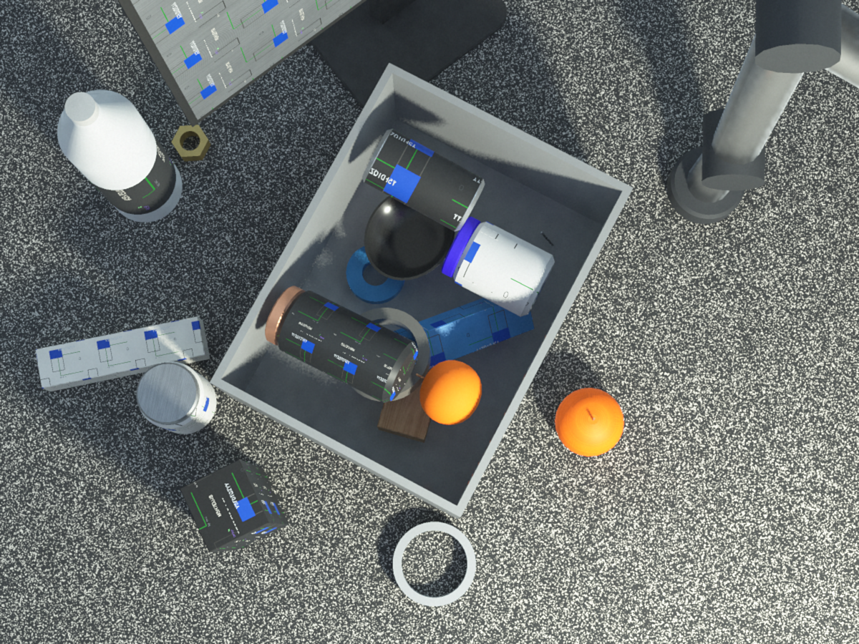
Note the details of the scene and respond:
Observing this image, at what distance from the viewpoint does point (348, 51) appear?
165.0cm

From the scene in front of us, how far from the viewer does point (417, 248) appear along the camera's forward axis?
5.201 ft

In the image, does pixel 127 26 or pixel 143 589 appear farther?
pixel 127 26

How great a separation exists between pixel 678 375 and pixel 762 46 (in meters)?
0.597

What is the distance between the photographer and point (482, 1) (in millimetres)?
1660

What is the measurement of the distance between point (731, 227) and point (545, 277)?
286 millimetres

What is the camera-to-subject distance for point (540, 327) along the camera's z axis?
160.4 cm

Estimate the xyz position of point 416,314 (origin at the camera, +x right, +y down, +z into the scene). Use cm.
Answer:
(-1.6, -0.9, 160.7)

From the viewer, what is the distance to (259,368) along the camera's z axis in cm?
159.7

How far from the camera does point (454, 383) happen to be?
4.712 ft

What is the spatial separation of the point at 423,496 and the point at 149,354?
38.3 cm

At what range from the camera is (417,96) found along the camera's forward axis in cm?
151.5

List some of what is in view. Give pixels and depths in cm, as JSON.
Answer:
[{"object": "nut", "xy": [187, 133], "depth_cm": 163.0}, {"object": "jar", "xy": [176, 398], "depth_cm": 147.8}]

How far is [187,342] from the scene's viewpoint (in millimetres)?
1566

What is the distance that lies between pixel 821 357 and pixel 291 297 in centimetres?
63.8

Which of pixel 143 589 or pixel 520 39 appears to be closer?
pixel 143 589

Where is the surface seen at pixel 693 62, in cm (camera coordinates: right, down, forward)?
(32.4, -31.9, 165.8)
